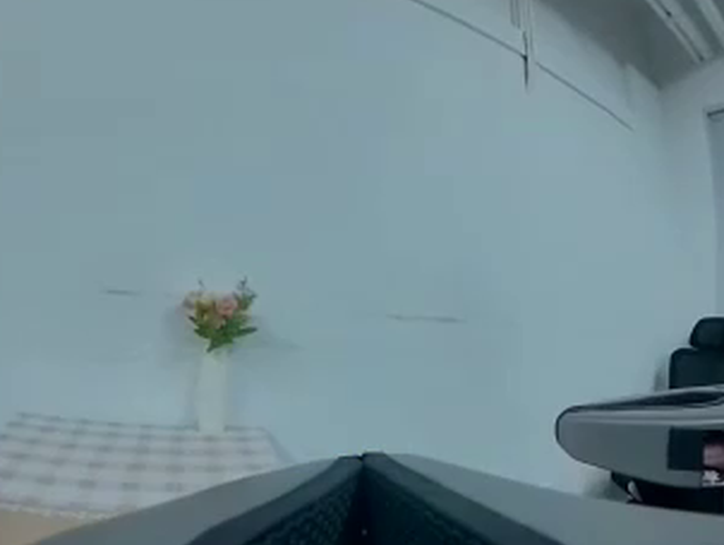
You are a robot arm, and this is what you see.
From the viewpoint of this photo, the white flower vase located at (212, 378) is 77.8 centimeters away.
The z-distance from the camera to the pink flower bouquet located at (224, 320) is 73.6 centimeters.
